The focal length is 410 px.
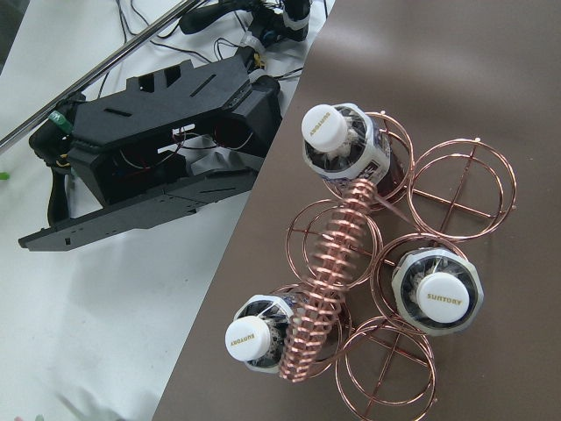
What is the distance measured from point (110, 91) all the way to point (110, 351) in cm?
46.5

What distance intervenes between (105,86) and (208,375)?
552 millimetres

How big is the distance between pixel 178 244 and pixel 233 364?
0.785 feet

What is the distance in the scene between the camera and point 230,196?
24.24 inches

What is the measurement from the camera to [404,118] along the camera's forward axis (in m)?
0.48

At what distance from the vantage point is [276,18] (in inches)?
24.17

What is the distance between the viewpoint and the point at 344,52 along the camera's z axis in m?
0.51

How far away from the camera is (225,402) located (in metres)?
0.52

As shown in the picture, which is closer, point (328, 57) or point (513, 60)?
point (513, 60)

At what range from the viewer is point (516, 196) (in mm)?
436

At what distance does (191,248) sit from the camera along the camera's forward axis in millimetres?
669

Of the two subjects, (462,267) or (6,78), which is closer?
(462,267)

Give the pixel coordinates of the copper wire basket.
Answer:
[328,263]

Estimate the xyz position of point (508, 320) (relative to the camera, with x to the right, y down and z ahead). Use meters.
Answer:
(0.239, 0.113, 0.426)

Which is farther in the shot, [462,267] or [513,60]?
[513,60]

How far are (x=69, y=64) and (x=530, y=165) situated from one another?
80.1cm

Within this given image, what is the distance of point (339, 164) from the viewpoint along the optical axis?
313 mm

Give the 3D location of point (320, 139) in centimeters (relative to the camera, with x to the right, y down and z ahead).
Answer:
(2.8, -5.2, 28.9)
